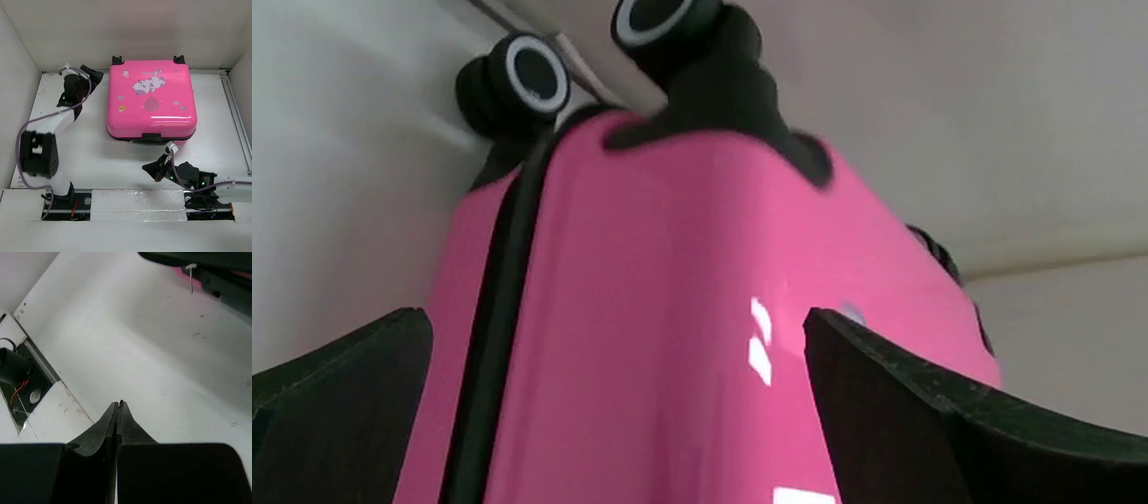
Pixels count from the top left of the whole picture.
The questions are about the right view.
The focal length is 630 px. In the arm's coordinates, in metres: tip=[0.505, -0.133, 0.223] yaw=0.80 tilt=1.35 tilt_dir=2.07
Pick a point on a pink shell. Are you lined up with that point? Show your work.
Pink shell: at (652, 388)
Spot straight below the gripper: (252, 379)
Error right in the picture ~ 0.034 m
Error up in the picture ~ -0.013 m
Picture right, in the arm's axes = (cos(yaw), sin(yaw)) = (cos(0.80), sin(0.80)) = (0.697, 0.717)
Picture up, in the arm's axes = (-sin(yaw), cos(yaw)) = (-0.717, 0.697)
Move = error right * picture right + error up * picture up = 0.034 * (0.697, 0.717) + (-0.013) * (-0.717, 0.697) = (0.033, 0.015) m
New position = tip + move = (0.505, -0.133) + (0.033, 0.015) = (0.538, -0.118) m
Length of the move = sqrt(0.033**2 + 0.015**2) = 0.036 m
Lined up (within 0.02 m)? 0.036 >= 0.02, so no
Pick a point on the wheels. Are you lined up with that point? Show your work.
Wheels: at (668, 0)
Spot straight below the gripper: (252, 379)
Error right in the picture ~ 0.068 m
Error up in the picture ~ 0.150 m
Picture right, in the arm's axes = (cos(yaw), sin(yaw)) = (cos(0.80), sin(0.80)) = (0.697, 0.717)
Picture up, in the arm's axes = (-sin(yaw), cos(yaw)) = (-0.717, 0.697)
Move = error right * picture right + error up * picture up = 0.068 * (0.697, 0.717) + 0.150 * (-0.717, 0.697) = (-0.060, 0.153) m
New position = tip + move = (0.505, -0.133) + (-0.060, 0.153) = (0.445, 0.020) m
Length of the move = sqrt((-0.060)**2 + 0.153**2) = 0.164 m
Lined up (within 0.02 m)? 0.164 >= 0.02, so no
